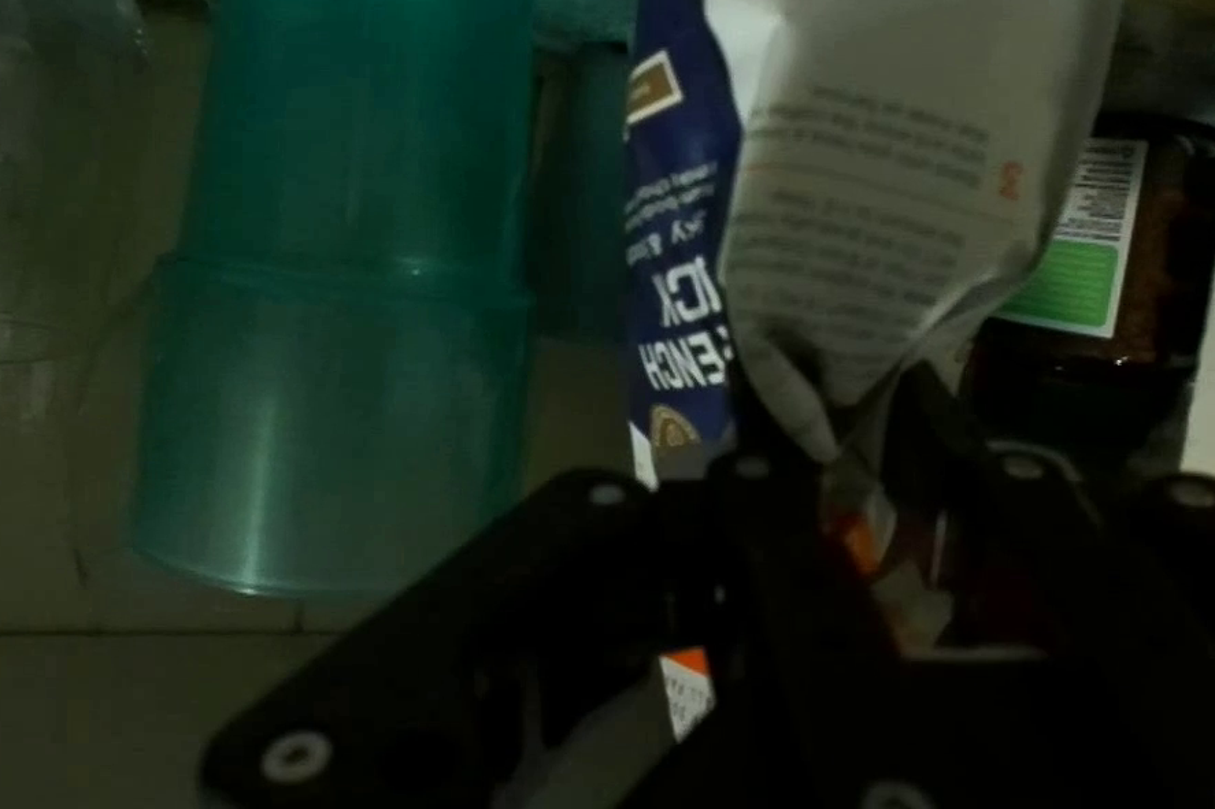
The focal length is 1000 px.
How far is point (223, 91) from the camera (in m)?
0.217
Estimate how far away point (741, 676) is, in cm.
9.9
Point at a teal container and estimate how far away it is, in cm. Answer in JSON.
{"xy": [359, 160], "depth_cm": 21.5}
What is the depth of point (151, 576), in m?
0.426
